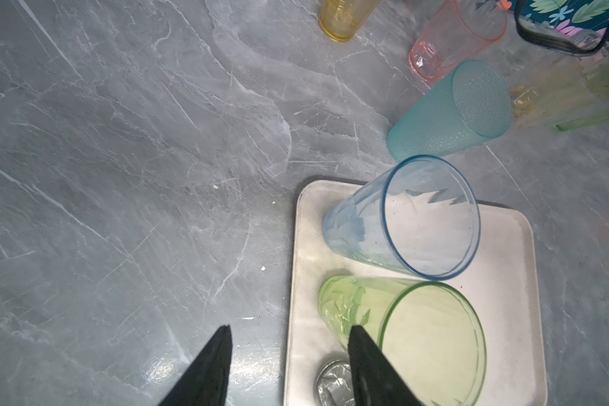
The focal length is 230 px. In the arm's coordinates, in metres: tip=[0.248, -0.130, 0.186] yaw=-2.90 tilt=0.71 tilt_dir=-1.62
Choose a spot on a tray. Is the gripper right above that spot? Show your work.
Tray: at (497, 283)
Going straight down, the gripper lands at: (251, 288)
Gap right in the image ≈ 0.364 m
Gap up in the image ≈ -0.004 m
Image right, in the arm's axes = (cos(yaw), sin(yaw)) = (cos(-2.90), sin(-2.90)) = (-0.971, -0.239)
Image up, in the arm's axes = (-sin(yaw), cos(yaw)) = (0.239, -0.971)
Move = gap right × image right + gap up × image up = 0.364 × (-0.971, -0.239) + (-0.004) × (0.239, -0.971) = (-0.354, -0.083) m
Goal = tip + move = (0.248, -0.130) + (-0.354, -0.083) = (-0.106, -0.213) m
Distance to move = √((-0.354)² + (-0.083)²) = 0.364 m
Lined up (within 0.02 m)? 0.364 ≥ 0.02, so no
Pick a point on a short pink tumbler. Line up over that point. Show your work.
Short pink tumbler: at (442, 47)
Going straight down, the gripper lands at: (251, 288)
Gap right in the image ≈ 0.241 m
Gap up in the image ≈ 0.293 m
Image right, in the arm's axes = (cos(yaw), sin(yaw)) = (cos(-2.90), sin(-2.90)) = (-0.971, -0.239)
Image up, in the arm's axes = (-sin(yaw), cos(yaw)) = (0.239, -0.971)
Move = gap right × image right + gap up × image up = 0.241 × (-0.971, -0.239) + 0.293 × (0.239, -0.971) = (-0.164, -0.342) m
Goal = tip + move = (0.248, -0.130) + (-0.164, -0.342) = (0.084, -0.472) m
Distance to move = √((-0.164)² + (-0.342)²) = 0.379 m
Lined up before the move (within 0.02 m)? 0.379 ≥ 0.02, so no
